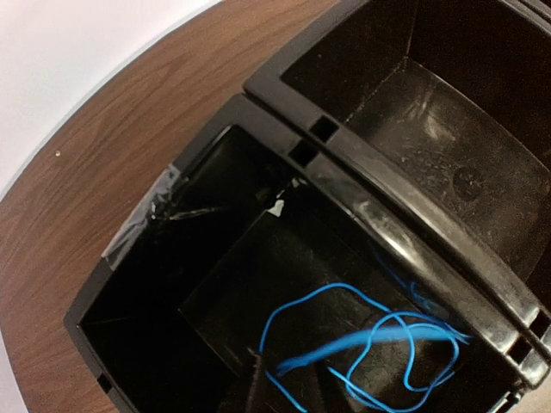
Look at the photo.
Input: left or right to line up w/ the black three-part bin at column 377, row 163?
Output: Right.
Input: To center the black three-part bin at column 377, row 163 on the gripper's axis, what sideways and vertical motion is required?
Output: Right by 0.026 m / up by 0.068 m.
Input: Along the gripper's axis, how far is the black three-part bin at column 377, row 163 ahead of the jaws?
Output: 0.015 m.
